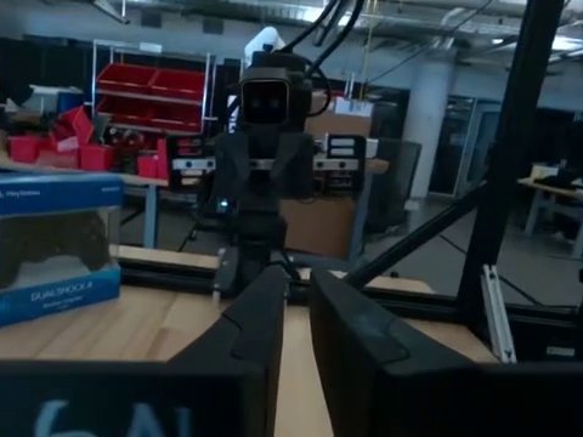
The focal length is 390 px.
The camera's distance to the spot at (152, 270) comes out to 67.6 centimetres.
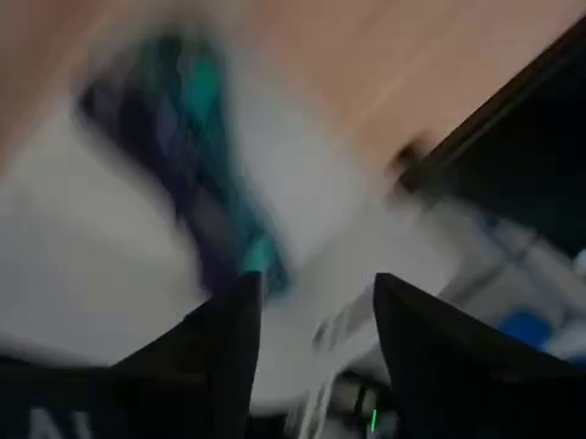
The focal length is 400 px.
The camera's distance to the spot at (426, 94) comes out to 24.9 centimetres.
